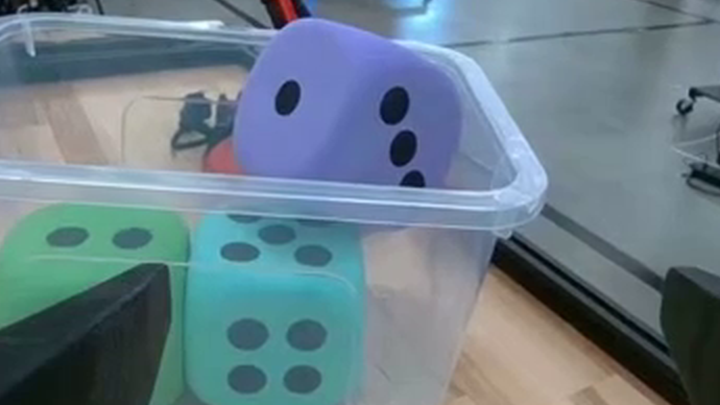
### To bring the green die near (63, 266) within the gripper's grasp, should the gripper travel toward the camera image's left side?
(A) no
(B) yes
B

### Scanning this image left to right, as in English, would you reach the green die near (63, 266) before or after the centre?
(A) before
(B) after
A

